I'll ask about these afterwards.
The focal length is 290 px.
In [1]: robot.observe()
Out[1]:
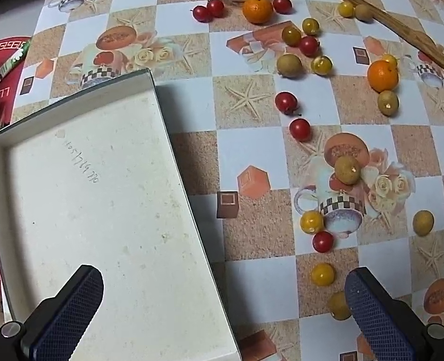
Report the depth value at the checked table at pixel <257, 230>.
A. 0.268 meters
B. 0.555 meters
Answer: A
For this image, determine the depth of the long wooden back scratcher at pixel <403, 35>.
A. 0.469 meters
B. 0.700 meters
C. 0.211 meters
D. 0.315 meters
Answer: D
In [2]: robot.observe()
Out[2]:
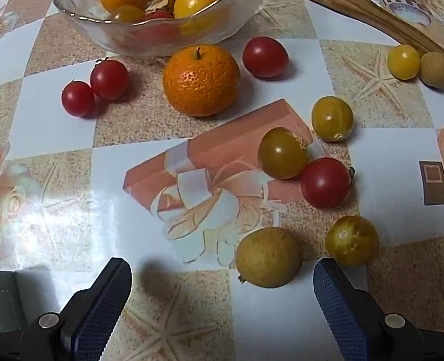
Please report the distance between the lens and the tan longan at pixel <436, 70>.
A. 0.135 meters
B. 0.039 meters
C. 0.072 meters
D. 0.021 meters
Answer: A
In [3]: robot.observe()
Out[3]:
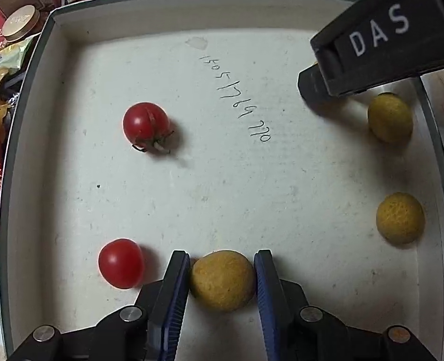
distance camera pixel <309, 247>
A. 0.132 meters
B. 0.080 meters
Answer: A
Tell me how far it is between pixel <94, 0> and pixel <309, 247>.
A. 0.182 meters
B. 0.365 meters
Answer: A
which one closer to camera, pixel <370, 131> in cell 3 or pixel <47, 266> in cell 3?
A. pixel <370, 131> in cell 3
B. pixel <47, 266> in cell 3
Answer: B
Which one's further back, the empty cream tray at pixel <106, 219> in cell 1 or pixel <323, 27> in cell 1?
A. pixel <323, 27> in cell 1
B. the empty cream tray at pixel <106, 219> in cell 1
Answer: A
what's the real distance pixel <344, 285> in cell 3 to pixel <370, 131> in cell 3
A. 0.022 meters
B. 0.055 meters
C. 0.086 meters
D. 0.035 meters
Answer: C
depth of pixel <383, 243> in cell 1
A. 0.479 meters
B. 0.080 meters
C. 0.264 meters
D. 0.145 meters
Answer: C
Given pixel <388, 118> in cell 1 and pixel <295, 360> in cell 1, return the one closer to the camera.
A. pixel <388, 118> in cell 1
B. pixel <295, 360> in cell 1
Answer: B
